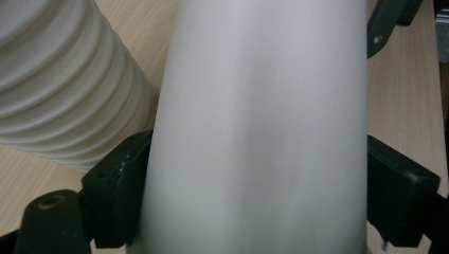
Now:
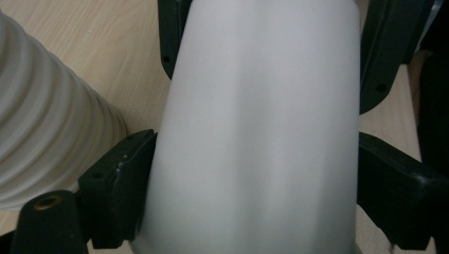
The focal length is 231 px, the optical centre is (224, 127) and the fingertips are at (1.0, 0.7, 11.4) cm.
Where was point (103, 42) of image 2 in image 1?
[145, 27]
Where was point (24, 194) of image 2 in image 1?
[70, 150]
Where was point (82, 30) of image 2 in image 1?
[126, 15]
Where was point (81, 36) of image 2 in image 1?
[125, 21]
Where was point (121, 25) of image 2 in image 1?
[162, 12]
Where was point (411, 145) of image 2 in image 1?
[437, 146]
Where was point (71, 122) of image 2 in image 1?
[120, 93]
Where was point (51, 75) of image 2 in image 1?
[111, 49]
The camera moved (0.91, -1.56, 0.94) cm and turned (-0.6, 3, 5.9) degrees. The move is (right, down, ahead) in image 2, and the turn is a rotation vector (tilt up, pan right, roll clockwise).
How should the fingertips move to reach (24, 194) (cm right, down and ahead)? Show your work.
Match in image 1: (70, 150)
Lens distortion: small
Corrected for the turn = (70, 150) rotated by (0.6, -3, -5.9) degrees = (55, 165)
Parallax in x = 55 − 24 = 31 px
Pixels from centre = 55 − 224 = -169 px
Depth = (focal length × move right − pixels from centre × move ahead) ÷ parallax = (231 × 0.91 − (-169) × 0.94) ÷ 31 = (210.21 − (-158.86)) ÷ 31 = 369.07 ÷ 31 = 11.9 cm
Right of the camera = (x − centre x) × depth ÷ focal length = (24 − 224) × 11.9 ÷ 231 = -10.3 cm
Down from the camera = (y − centre y) × depth ÷ focal length = (194 − 127) × 11.9 ÷ 231 = 3.5 cm
Offset = (right, down, depth) − fingertips = (-10.3, 3.5, 11.9) − (1.0, 0.7, 11.4) = (-11.3, 2.8, 0.5) cm
Between the fingers? no
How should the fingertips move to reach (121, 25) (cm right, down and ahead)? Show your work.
Match in image 1: (162, 12)
Lens distortion: small, but there's too little parallax to triangulate reliably
Depth ≈ 22.2 cm
Right of the camera = (x − centre x) × depth ÷ focal length = (121 − 224) × 22.2 ÷ 231 = -9.9 cm
Down from the camera = (y − centre y) × depth ÷ focal length = (25 − 127) × 22.2 ÷ 231 = -9.8 cm
Offset = (right, down, depth) − fingertips = (-9.9, -9.8, 22.2) − (1.0, 0.7, 11.4) = (-10.9, -10.5, 10.8) cm
Between the fingers? no
